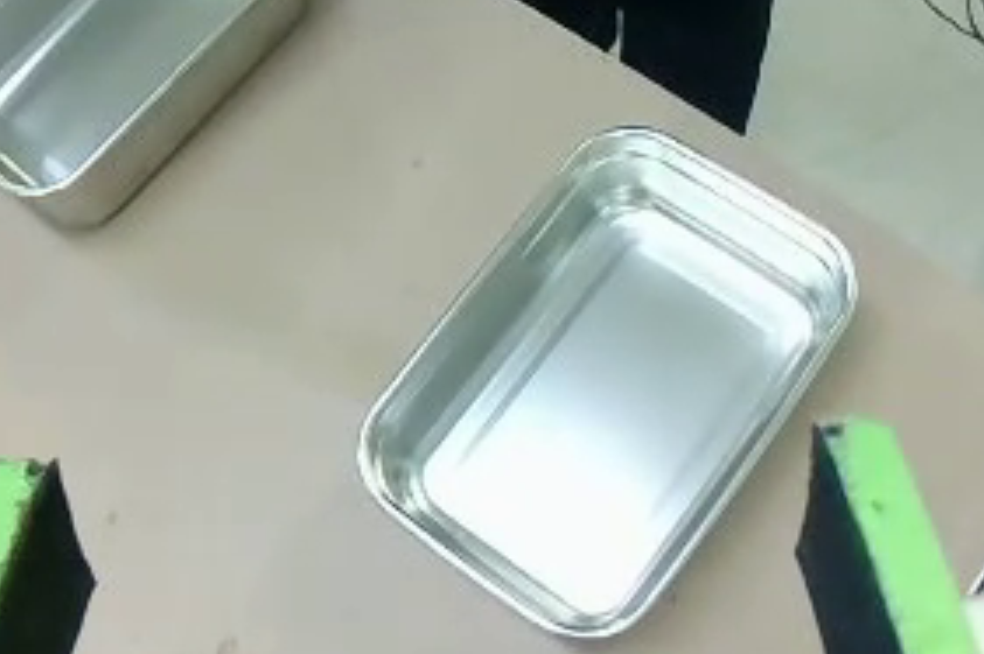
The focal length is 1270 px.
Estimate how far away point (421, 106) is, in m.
0.58
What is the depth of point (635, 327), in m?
0.51
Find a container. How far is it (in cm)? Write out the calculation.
Location: (597, 393)
Edges: (463, 571), (751, 188)
Size in pixels = sqrt((751 - 463)^2 + (571 - 188)^2) = 479 px
Physical size: about 18.5 cm
Depth = focal length * physical size / size in pixels = 1270 * 18.5 / 479 = 49.1 cm
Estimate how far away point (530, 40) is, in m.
0.59
